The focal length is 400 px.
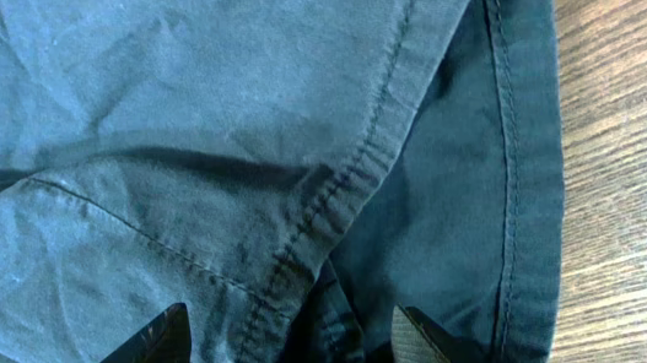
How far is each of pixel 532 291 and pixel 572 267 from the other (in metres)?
0.015

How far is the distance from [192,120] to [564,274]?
11.7cm

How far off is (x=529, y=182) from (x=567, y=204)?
1.4 centimetres

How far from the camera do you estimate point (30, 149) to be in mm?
145

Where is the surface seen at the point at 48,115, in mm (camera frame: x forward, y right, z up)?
(139, -101, 24)

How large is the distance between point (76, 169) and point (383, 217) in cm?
10.4

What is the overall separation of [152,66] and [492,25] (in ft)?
0.312

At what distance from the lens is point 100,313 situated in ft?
0.405

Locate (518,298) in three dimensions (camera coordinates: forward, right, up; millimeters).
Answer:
(106, 51, -31)

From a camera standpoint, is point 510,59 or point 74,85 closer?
point 510,59

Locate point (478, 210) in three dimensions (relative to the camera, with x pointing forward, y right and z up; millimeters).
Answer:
(107, 41, -8)

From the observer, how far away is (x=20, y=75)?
0.444 feet

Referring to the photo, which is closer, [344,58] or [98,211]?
[344,58]

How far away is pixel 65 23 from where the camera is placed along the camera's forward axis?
0.387 feet

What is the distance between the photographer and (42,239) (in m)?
0.133

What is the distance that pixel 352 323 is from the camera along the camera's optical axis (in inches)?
4.43

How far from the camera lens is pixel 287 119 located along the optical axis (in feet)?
0.379

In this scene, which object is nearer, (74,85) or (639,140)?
(639,140)

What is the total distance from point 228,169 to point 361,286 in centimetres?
5.2

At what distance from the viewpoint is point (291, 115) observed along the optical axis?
0.377 feet

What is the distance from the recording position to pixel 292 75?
0.107m
